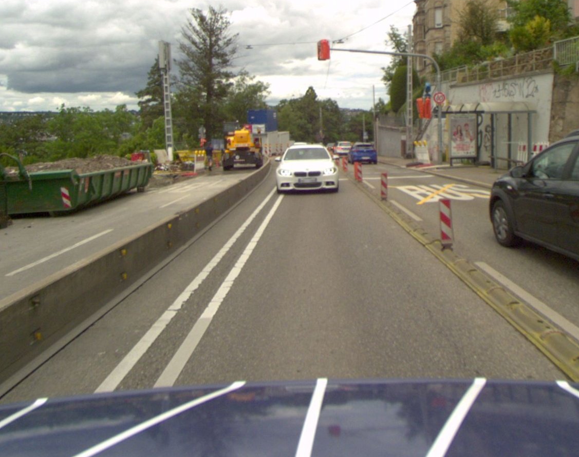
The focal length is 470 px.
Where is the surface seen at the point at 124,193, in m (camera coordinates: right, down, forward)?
(-4.92, -1.13, 14.48)

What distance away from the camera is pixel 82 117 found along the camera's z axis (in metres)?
61.6

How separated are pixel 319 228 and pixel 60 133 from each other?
245ft

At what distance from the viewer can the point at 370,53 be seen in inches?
868

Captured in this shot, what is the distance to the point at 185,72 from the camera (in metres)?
48.9

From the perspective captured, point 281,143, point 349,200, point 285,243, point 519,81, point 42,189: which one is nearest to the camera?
point 285,243

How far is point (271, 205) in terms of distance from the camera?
40.1 feet

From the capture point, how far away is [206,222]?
348 inches

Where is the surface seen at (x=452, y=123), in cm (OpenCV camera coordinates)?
(761, -481, 2073)

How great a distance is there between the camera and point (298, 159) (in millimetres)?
15775

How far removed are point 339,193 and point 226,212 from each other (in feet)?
16.5

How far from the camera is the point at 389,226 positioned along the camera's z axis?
352 inches

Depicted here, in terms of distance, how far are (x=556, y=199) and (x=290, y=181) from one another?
9206 mm

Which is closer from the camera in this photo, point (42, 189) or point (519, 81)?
point (42, 189)

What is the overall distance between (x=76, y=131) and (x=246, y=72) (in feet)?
85.1

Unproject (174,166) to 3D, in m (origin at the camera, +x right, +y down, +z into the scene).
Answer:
(-6.90, -3.83, 28.71)

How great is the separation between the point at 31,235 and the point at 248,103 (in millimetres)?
52840

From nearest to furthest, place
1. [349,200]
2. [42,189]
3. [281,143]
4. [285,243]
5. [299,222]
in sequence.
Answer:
[285,243], [299,222], [42,189], [349,200], [281,143]

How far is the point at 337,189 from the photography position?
15.6 metres

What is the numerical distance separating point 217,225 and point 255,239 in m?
1.67

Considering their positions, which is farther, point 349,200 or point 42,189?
point 349,200

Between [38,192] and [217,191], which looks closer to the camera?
[38,192]

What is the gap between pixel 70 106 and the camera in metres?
62.9
